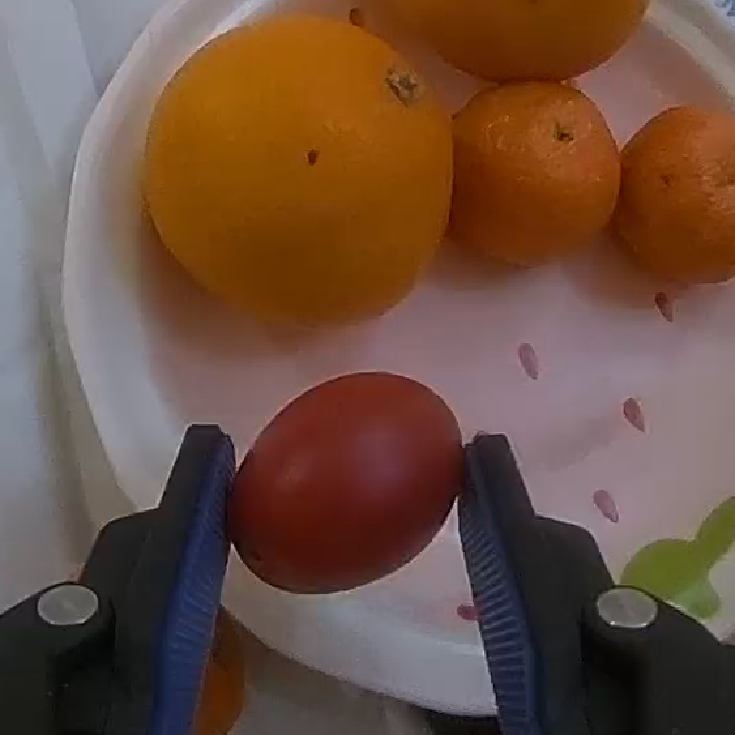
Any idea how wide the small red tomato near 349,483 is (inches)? 1.5 in
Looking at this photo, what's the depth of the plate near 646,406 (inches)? 7.6 in
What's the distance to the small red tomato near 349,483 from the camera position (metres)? 0.107 m
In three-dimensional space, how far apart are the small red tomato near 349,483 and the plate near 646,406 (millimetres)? 115 mm
